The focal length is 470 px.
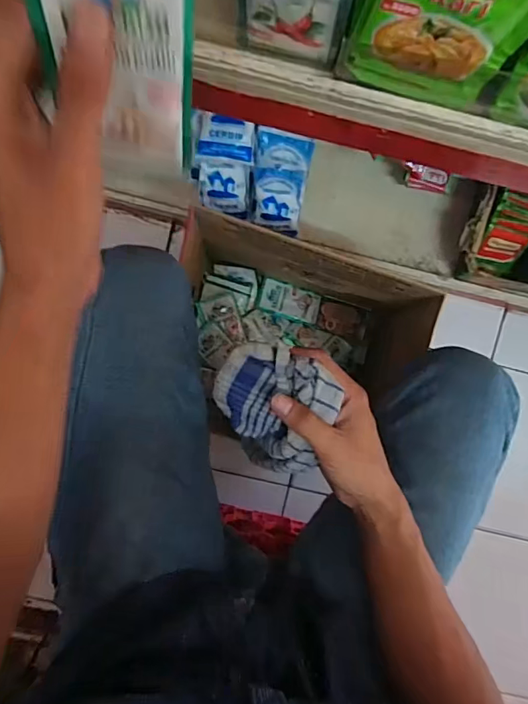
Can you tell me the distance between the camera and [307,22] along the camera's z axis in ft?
0.997

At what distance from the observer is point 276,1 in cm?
29.3

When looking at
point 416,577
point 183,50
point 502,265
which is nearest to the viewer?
point 183,50

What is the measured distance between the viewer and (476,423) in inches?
17.96

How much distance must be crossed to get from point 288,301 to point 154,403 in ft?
1.375

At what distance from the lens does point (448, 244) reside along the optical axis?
2.536ft

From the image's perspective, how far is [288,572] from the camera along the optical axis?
459mm

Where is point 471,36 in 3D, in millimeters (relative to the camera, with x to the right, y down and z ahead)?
(115, -174, 278)

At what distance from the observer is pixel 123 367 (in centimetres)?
42.5

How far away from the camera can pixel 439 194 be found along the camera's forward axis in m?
0.752

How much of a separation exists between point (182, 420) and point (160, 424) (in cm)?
2.3

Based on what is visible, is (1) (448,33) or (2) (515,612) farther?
(2) (515,612)

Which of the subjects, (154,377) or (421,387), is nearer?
(154,377)

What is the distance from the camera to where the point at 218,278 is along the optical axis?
804mm

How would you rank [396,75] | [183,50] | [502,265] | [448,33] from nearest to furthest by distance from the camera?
[183,50]
[448,33]
[396,75]
[502,265]

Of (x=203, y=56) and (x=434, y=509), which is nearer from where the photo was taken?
(x=203, y=56)

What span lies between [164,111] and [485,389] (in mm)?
388

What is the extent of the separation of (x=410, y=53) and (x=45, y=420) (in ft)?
1.030

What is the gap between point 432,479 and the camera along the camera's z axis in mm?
449

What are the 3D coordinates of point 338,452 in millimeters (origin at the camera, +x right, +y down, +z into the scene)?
(60, 83, 377)

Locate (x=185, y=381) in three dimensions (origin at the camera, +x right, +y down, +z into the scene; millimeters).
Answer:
(-77, 31, 460)

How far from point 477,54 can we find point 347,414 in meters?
0.253

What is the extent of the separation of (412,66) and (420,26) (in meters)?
0.031
